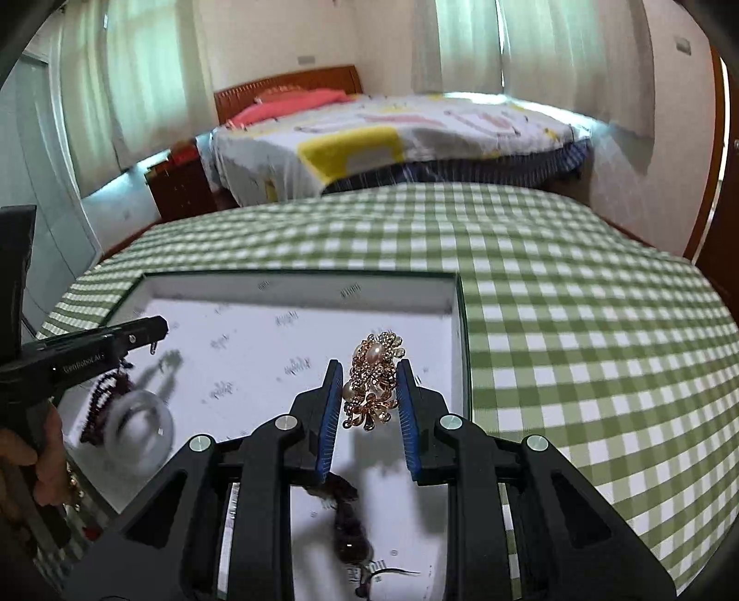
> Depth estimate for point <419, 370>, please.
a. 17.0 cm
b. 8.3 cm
a. 17.0 cm
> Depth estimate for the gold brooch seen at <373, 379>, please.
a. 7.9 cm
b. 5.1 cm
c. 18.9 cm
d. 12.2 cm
d. 12.2 cm
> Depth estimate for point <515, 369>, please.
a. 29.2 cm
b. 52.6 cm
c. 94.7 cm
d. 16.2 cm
d. 16.2 cm
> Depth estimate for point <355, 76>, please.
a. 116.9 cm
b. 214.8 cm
b. 214.8 cm
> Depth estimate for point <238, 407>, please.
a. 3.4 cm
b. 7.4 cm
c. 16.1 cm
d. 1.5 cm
c. 16.1 cm
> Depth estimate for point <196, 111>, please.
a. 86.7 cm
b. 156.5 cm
b. 156.5 cm
